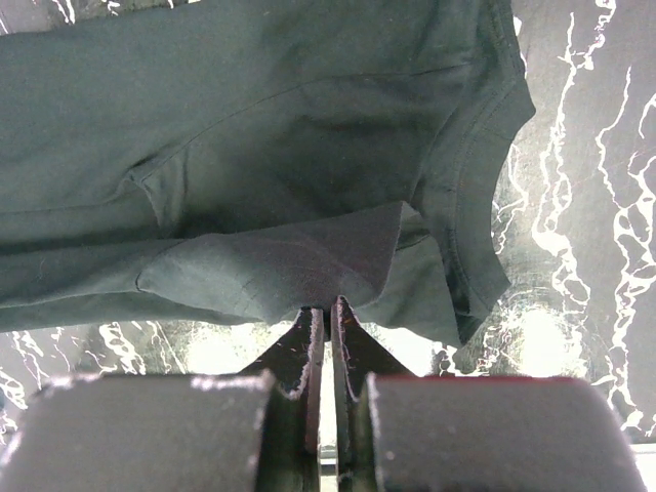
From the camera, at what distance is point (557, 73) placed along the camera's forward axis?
23.7cm

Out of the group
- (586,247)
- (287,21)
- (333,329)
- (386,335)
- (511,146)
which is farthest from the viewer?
(386,335)

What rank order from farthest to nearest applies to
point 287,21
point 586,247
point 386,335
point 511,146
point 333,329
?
point 386,335
point 586,247
point 511,146
point 287,21
point 333,329

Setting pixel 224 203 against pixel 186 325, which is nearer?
pixel 224 203

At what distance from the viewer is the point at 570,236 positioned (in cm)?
28.8

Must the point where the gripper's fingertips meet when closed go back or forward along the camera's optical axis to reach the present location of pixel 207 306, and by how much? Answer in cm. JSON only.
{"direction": "forward", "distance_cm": 11.0}

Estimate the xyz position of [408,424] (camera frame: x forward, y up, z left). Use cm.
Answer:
(3.1, -1.4, -0.6)

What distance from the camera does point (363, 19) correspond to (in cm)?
22.4

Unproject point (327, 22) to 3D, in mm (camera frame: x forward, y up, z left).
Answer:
(226, 129, 3)

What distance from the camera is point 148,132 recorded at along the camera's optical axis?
27.4 centimetres

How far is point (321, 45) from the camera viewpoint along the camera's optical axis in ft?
0.77

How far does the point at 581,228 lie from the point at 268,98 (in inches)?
9.26

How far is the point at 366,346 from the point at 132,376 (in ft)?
0.22

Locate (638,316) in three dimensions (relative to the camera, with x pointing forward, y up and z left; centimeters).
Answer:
(31.6, -5.3, -24.4)

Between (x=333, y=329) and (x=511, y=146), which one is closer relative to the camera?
(x=333, y=329)

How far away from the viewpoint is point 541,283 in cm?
30.9

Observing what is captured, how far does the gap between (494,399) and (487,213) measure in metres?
0.27

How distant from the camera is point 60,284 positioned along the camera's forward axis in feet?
0.90

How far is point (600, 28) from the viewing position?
0.22m

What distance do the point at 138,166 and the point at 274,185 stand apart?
97mm

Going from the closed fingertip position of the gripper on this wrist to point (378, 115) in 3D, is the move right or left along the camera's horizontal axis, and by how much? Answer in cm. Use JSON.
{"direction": "right", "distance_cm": 3.2}

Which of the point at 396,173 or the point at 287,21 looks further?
the point at 396,173

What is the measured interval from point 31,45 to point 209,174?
12.7cm

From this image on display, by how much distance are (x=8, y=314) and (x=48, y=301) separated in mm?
44

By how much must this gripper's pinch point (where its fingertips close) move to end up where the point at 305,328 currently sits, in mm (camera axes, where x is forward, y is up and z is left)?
(-42, -1, 5)

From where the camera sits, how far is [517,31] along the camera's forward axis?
0.751ft

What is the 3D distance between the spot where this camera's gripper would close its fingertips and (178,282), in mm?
135
